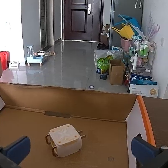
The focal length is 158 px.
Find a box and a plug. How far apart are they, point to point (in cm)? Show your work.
Box: at (141, 115), depth ≈ 24.6 cm
Plug: at (65, 140), depth ≈ 23.7 cm
Offset in the image plane ≈ 12.9 cm
Depth offset = 24.6 - 23.7 = 0.9 cm
Straight-line distance = √(offset in the image plane² + depth offset²) = √(12.9² + 0.9²) = 12.9 cm
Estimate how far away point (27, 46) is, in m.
2.65
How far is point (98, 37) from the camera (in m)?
4.28
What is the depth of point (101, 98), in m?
0.30
